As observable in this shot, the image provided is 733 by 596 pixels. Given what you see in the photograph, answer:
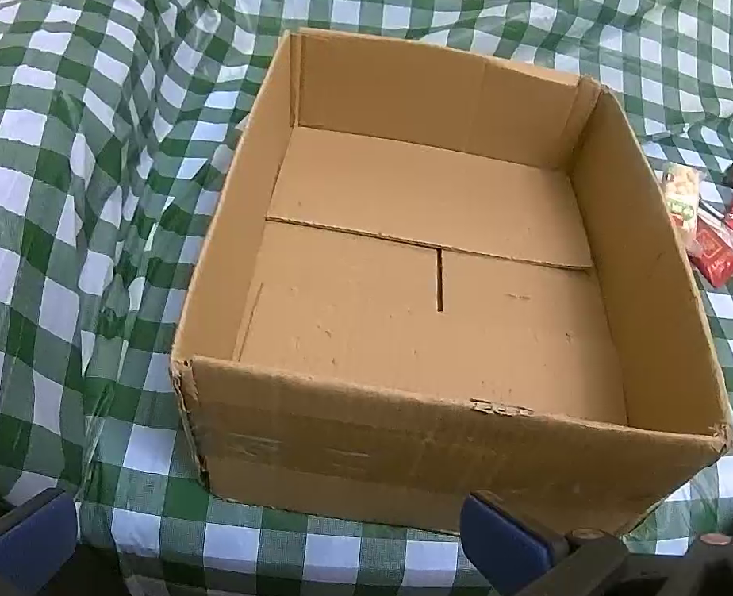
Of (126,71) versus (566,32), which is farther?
(566,32)

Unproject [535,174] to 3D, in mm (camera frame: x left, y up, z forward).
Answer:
(-159, 115, 530)

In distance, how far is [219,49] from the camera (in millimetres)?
629

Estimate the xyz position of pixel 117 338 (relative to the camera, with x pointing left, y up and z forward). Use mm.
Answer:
(171, -26, 382)

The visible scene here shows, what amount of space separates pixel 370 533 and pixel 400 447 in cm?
10.1

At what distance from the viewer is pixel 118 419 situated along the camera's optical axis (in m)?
0.350

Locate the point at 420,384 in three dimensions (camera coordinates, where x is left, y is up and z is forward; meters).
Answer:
(-0.034, -0.054, 0.368)

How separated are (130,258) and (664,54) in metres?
0.693

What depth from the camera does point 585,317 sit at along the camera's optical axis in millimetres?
423

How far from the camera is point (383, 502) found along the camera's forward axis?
31.3 cm

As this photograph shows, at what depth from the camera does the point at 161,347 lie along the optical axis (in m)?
0.394

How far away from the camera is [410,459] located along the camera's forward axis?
0.273 m

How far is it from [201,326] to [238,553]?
0.142m

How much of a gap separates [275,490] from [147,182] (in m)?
0.316

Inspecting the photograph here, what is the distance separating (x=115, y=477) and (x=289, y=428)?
0.147 m

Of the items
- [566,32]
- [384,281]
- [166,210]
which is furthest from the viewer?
[566,32]

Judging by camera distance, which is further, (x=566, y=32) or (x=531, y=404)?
(x=566, y=32)

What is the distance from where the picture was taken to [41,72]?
1.174 ft

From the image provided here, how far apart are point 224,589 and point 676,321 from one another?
324mm

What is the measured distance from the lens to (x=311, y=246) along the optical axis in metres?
0.436

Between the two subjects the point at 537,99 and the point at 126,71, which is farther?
the point at 537,99

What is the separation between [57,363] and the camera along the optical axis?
1.013ft

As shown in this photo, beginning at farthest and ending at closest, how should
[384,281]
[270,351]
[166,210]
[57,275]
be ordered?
[166,210]
[384,281]
[270,351]
[57,275]
